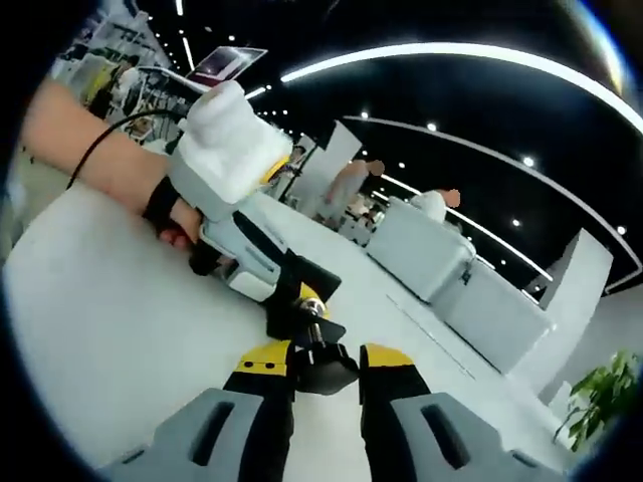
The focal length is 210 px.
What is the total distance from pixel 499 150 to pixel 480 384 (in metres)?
3.22

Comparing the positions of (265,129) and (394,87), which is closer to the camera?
(265,129)

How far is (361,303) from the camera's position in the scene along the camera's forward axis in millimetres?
336

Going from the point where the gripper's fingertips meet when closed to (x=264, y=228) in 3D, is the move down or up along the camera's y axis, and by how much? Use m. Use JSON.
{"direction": "up", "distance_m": 0.068}

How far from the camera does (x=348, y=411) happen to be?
115 mm

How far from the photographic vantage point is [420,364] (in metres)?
0.25

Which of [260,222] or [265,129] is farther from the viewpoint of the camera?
[260,222]

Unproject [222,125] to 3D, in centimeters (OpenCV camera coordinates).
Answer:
(-5.8, -6.3, 9.1)

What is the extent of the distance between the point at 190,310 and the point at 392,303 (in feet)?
1.39

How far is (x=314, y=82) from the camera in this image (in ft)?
11.18

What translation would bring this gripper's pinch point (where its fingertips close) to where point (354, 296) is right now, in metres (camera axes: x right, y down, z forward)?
(0.028, 0.036, 0.217)

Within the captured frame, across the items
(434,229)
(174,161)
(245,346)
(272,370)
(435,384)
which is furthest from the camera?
(434,229)

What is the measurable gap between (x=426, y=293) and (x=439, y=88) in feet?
9.25

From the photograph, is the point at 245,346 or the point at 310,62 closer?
the point at 245,346

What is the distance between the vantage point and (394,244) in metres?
0.85

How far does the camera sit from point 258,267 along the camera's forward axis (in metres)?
0.14

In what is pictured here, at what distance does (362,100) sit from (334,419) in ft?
14.17

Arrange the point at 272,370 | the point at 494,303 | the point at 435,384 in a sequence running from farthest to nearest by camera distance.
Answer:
the point at 494,303
the point at 435,384
the point at 272,370

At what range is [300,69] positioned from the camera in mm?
2809

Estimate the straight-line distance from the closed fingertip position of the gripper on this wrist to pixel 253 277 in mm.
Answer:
71

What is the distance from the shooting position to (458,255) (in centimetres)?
65.6

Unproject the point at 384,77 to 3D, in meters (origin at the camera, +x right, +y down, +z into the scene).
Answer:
(0.817, -2.510, 2.450)

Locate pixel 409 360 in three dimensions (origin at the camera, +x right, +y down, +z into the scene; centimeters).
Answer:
(3.5, 5.4, 8.0)

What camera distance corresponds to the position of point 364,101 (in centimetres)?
333.2

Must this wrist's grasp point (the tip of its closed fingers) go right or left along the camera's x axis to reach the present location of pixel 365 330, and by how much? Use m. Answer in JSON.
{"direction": "right", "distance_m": 0.033}

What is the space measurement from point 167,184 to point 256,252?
0.281 ft

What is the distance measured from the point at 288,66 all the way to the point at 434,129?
9.527 ft
